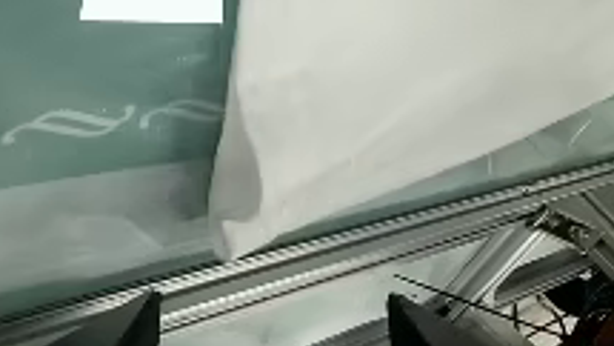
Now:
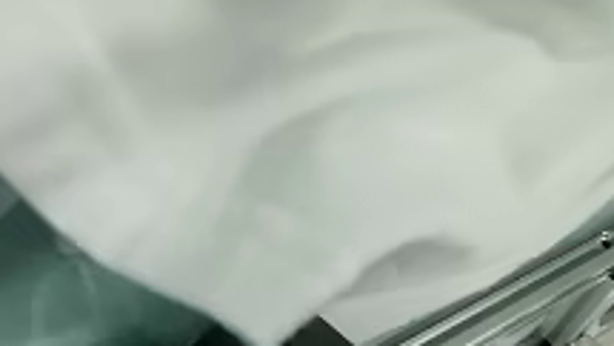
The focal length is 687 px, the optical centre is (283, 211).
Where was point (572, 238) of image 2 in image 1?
[504, 173]
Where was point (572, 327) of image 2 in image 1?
[474, 293]
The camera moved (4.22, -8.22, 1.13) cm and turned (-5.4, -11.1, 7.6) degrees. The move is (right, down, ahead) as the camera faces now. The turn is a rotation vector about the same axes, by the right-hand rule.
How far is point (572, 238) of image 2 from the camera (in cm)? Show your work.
Same point in image 1: (504, 173)
Lens distortion: small
Without the rotation = (504, 173) rotated by (5.4, 11.1, -7.6) degrees = (654, 60)
Shift in y = 60 - 238 = -178 px
Pixels from centre = 60 - 211 = -151 px
Depth = (focal length * move down - pixels from centre * move ahead) / shift = (687 * (-8.22) - (-151) * 1.13) / (-178) = (-5647.14 - (-170.63)) / (-178) = -5476.51 / (-178) = 30.8 cm
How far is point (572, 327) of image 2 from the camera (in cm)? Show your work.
Same point in image 1: (474, 293)
Lens distortion: small
Without the rotation = (474, 293) rotated by (5.4, 11.1, -7.6) degrees = (632, 195)
Shift in y = 195 - 327 = -132 px
Pixels from centre = 195 - 211 = -16 px
Depth = (focal length * move down - pixels from centre * move ahead) / shift = (687 * (-8.22) - (-16) * 1.13) / (-132) = (-5647.14 - (-18.08)) / (-132) = -5629.06 / (-132) = 42.6 cm
